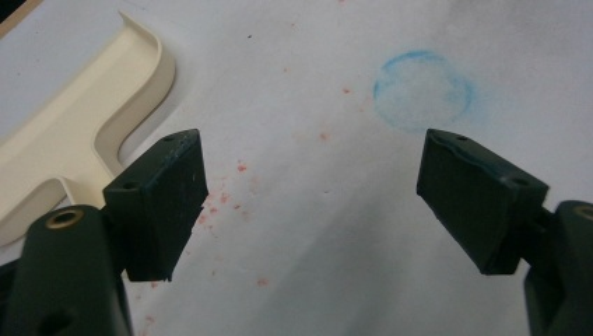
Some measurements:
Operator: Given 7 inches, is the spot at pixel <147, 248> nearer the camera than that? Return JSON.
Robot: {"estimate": true}
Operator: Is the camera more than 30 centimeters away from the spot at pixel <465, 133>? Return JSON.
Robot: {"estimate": false}
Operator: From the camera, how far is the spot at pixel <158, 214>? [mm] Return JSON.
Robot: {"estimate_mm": 76}
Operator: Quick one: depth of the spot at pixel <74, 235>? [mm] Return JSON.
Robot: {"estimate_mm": 65}
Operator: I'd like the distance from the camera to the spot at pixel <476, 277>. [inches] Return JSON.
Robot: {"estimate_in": 4.4}
